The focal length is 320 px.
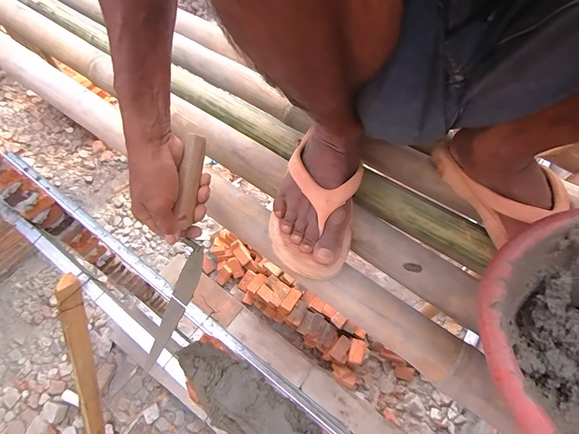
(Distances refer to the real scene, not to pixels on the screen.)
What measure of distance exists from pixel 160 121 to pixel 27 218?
0.786 m

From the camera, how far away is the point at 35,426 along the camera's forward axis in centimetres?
202.4

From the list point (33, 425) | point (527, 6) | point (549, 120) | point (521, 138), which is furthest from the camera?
point (33, 425)

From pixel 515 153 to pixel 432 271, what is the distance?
169mm

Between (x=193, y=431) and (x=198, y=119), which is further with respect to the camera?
(x=193, y=431)

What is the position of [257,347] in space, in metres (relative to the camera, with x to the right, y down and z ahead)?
(-0.204, 0.835, 2.079)

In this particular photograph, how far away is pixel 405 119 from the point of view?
36.9 centimetres

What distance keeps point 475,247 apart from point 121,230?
2.700m

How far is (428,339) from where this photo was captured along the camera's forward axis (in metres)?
0.376

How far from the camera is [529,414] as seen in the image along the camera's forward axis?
0.217 meters

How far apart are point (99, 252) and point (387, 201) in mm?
1131

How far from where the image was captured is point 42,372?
2.173 m

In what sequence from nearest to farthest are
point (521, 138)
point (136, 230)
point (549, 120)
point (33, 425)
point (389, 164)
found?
point (549, 120) → point (521, 138) → point (389, 164) → point (33, 425) → point (136, 230)

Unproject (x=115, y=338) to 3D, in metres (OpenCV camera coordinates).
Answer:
(-1.238, 0.867, 2.309)

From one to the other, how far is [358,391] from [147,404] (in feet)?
4.519

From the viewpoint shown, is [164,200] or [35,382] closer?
[164,200]

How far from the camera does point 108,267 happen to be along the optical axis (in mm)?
1320

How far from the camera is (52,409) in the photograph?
2.053 m

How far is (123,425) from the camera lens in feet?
6.621

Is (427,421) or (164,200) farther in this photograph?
(427,421)

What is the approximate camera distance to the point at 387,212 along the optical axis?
47.6 cm

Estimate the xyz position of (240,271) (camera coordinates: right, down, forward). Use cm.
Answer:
(-36.3, 40.4, 240.9)

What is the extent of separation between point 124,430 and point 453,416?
209.7cm
